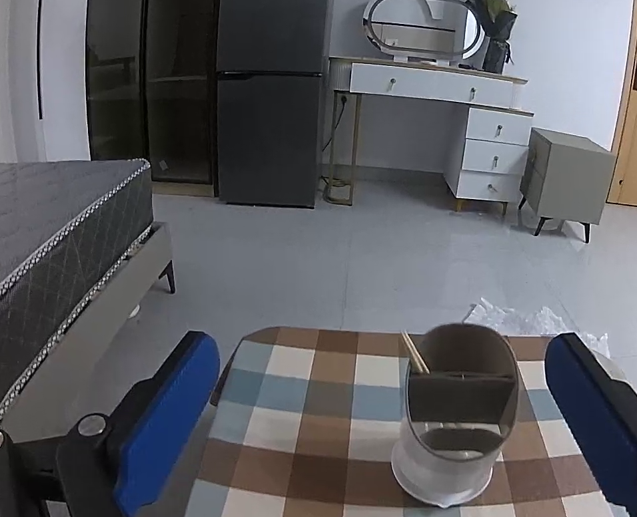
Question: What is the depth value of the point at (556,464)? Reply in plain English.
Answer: The point at (556,464) appears at a camera distance of 401 millimetres.

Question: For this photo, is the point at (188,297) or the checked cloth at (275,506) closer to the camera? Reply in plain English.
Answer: The point at (188,297) and the checked cloth at (275,506) differ in depth, and the closer of them is the checked cloth at (275,506).

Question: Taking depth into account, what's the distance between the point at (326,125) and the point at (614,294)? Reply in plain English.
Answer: The real-world distance between the point at (326,125) and the point at (614,294) is approximately 1650 millimetres.

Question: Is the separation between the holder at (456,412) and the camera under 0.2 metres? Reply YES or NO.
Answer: NO.

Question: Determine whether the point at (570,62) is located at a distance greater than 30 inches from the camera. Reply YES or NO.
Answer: YES.

